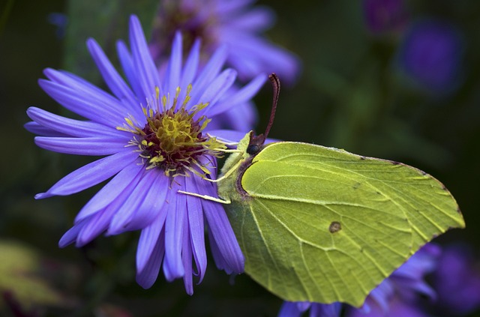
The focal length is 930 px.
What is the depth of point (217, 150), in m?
0.122
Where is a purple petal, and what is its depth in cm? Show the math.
Position in the image: (196, 228)
Edges: (190, 177), (201, 282)
Size in the image = sqrt((201 - 190)^2 + (282 - 177)^2) = 106 px
Real size ≈ 1.3 cm
Distance = focal length * real size / size in the image = 930 * 1.3 / 106 = 11.4 cm
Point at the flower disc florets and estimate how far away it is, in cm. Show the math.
Position in the image: (174, 137)
Edges: (126, 118), (220, 157)
Size in the image = sqrt((220 - 126)^2 + (157 - 118)^2) = 102 px
Real size ≈ 1.3 cm
Distance = focal length * real size / size in the image = 930 * 1.3 / 102 = 11.9 cm
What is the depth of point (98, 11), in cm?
12.9
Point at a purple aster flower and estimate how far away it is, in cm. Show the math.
Position in the image: (147, 155)
Edges: (131, 18), (187, 292)
Size in the image = sqrt((187 - 131)^2 + (292 - 18)^2) = 280 px
Real size ≈ 3.5 cm
Distance = focal length * real size / size in the image = 930 * 3.5 / 280 = 11.6 cm
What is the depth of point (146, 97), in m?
0.123
